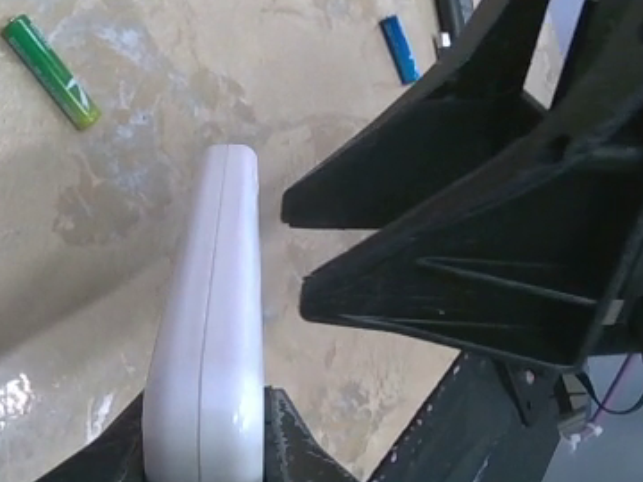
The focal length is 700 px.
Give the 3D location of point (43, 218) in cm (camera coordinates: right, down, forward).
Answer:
(-9.7, -0.8, 23.6)

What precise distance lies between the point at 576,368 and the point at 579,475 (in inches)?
16.04

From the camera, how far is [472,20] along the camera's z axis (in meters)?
0.24

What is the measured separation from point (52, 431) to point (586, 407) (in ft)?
1.48

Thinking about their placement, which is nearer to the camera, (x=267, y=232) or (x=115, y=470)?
(x=115, y=470)

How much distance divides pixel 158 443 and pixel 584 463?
55.5 cm

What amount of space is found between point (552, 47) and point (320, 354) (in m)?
0.49

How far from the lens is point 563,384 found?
21.23 inches

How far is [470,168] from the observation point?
9.88 inches

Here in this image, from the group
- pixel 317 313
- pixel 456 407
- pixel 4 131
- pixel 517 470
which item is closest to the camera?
pixel 317 313

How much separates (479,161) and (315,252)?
0.12m

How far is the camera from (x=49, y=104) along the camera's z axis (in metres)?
0.25

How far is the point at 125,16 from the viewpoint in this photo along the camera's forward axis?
282mm

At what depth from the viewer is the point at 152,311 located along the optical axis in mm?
266

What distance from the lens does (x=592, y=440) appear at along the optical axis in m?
0.59

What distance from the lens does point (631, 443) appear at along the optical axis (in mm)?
664

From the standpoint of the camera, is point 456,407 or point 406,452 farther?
point 456,407

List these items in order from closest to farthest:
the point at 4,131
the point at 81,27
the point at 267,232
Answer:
1. the point at 4,131
2. the point at 81,27
3. the point at 267,232

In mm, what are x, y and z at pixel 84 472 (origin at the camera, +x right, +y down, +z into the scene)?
(-32, 32, 91)

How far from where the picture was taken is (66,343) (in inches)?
9.23

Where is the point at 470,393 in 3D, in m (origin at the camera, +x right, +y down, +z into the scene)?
(0.094, 0.098, 0.448)

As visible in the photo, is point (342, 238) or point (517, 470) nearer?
point (342, 238)

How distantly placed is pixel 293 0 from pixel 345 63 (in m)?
0.05
